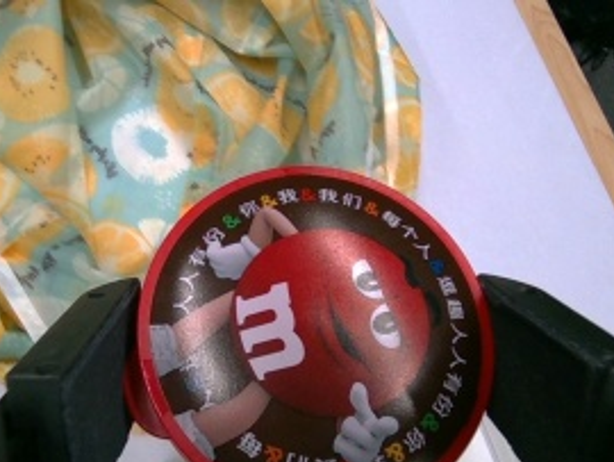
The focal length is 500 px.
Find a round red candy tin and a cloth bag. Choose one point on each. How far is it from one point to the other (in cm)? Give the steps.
Round red candy tin: at (317, 347), depth ≈ 8.8 cm
Cloth bag: at (44, 119), depth ≈ 24.1 cm
Difference in the image plane ≈ 14.7 cm
Depth difference = 24.1 − 8.8 = 15.3 cm
Total distance = √(difference in the image plane² + depth difference²) = √(14.7² + 15.3²) = 21.2 cm
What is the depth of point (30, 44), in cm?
24.0
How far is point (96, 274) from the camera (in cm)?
18.2
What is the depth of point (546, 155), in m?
0.351
